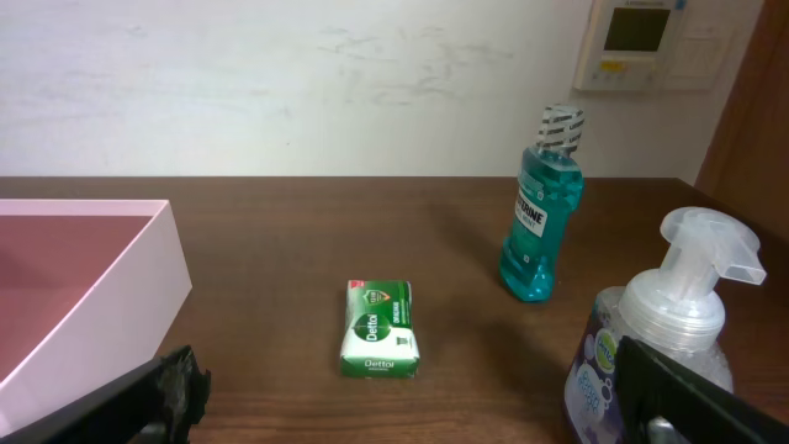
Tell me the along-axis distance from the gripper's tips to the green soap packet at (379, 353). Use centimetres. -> About 14.9 cm.
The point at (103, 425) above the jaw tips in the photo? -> No.
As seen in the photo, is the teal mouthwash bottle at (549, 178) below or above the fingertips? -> The teal mouthwash bottle at (549, 178) appears above the fingertips in the photo.
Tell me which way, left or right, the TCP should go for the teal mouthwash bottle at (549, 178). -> Right.
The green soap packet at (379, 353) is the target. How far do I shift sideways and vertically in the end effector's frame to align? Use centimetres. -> The in-plane displacement from the gripper axis to the green soap packet at (379, 353) amounts to 0.9 cm to the left and 13.4 cm down.
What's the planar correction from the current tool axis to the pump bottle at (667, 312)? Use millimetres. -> To center the pump bottle at (667, 312) on the tool axis, the gripper moves 134 mm to the right and 49 mm down.
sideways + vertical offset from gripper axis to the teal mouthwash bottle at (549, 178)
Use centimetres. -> It's 12.9 cm to the right and 3.4 cm down in the gripper's frame.
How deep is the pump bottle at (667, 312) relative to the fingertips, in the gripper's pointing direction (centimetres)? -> Looks like 8.6 cm.
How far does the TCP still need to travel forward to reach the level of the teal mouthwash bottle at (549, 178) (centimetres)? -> 24.4 cm more.
